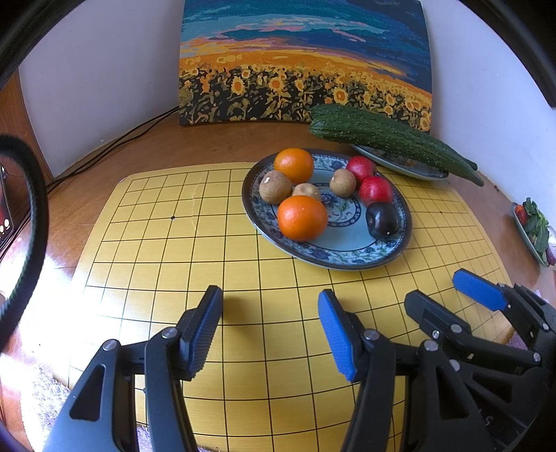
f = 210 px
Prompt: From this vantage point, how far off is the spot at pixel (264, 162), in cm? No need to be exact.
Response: roughly 19 cm

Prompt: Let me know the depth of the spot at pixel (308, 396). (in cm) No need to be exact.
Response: roughly 9 cm

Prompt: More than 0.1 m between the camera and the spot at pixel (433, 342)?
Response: no

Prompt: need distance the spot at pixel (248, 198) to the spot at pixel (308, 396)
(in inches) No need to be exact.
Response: roughly 6 in

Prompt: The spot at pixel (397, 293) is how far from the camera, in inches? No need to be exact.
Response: roughly 5 in

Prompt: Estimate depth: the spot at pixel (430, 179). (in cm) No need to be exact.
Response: roughly 19 cm

